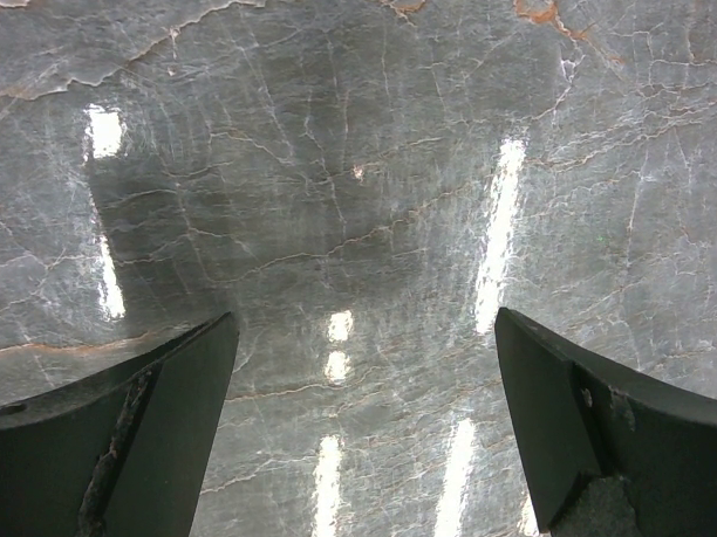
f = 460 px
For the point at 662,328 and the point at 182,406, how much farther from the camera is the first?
Around 4.2 inches.
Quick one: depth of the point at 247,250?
Around 5.8 inches.
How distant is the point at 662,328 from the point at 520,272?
Around 3.6 inches.
